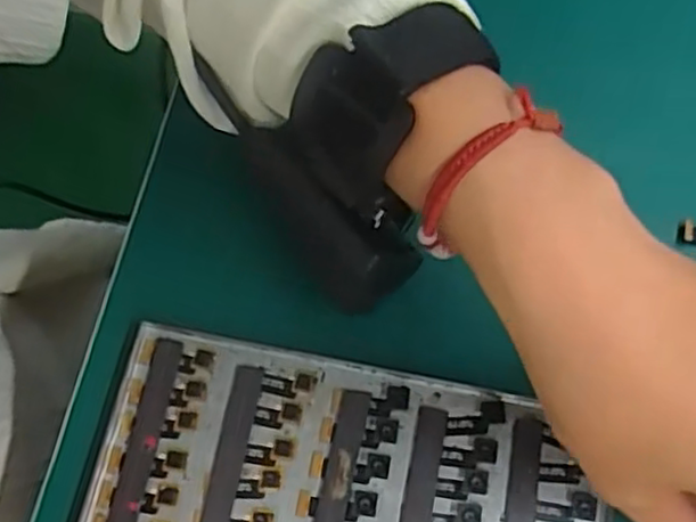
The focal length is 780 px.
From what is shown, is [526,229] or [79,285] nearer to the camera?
[526,229]

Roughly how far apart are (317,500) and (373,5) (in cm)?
16.5

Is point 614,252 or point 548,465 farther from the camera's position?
point 548,465

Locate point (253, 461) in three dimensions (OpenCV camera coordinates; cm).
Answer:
(-3.4, 7.3, 27.7)

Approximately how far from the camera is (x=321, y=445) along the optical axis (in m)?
0.279

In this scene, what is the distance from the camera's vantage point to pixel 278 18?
227 millimetres

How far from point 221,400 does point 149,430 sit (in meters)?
0.028

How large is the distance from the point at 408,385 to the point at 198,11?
14.5 centimetres

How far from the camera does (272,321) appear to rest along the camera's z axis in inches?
11.35

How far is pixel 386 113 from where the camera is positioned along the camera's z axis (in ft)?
0.696

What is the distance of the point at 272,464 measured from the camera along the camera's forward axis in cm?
27.6

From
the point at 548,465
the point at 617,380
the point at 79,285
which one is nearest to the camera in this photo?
the point at 617,380

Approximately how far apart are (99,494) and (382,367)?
0.362 feet

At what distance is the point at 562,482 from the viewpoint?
27.2cm

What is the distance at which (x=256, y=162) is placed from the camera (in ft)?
0.931

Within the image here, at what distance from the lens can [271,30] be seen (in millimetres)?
229

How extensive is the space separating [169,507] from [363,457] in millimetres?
71

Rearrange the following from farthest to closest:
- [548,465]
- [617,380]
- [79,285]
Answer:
[79,285] → [548,465] → [617,380]

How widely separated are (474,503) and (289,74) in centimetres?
15.7

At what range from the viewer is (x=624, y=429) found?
0.656 feet

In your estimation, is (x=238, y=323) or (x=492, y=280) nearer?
(x=492, y=280)

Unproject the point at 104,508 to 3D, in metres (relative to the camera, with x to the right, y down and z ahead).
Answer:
(-0.086, 0.088, 0.272)

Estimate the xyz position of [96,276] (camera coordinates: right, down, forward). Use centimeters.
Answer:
(-14.6, 1.0, 45.7)
